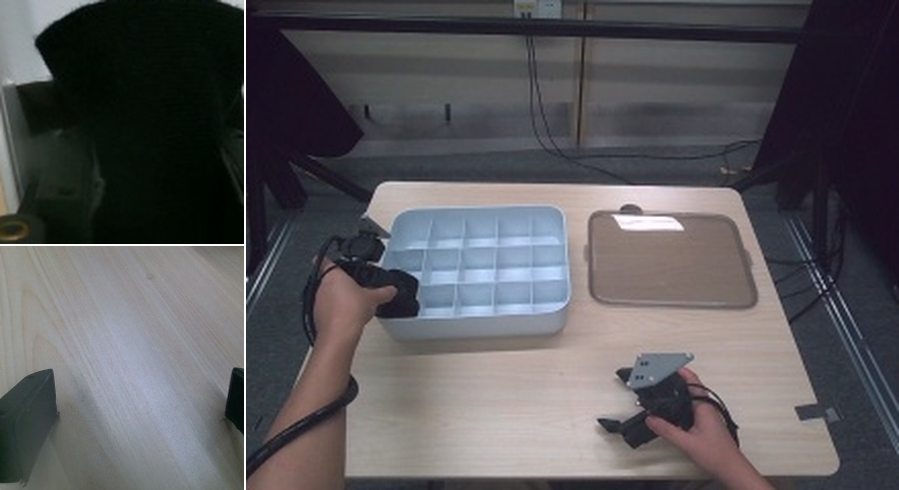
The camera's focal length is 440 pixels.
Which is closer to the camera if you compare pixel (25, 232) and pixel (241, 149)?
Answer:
pixel (25, 232)
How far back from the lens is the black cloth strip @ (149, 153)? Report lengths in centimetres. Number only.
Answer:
8.6
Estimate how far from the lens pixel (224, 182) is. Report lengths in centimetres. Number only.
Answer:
8.6
